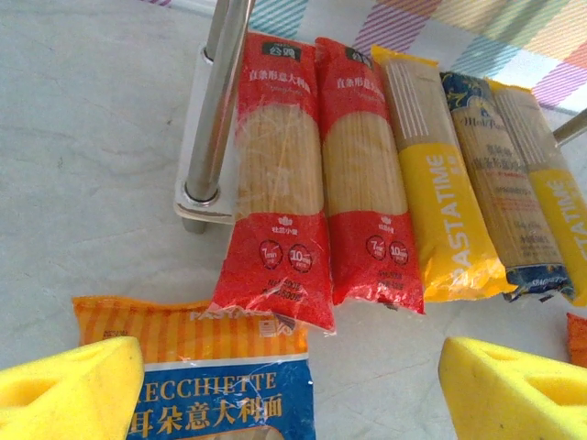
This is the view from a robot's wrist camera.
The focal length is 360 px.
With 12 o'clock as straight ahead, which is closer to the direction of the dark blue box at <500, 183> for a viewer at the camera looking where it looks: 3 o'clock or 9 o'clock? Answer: 3 o'clock.
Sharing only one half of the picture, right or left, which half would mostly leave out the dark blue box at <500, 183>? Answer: Left.
